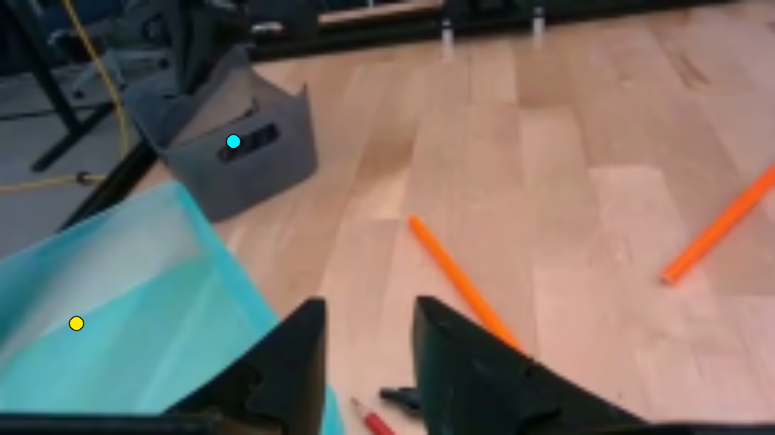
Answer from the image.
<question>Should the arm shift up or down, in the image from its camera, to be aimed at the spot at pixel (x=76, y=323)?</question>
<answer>down</answer>
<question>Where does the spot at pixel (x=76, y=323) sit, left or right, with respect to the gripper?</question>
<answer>left</answer>
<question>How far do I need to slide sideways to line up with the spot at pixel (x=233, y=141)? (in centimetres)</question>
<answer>left: 8.9 cm</answer>
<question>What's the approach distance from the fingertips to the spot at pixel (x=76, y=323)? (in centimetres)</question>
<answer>24.0 cm</answer>
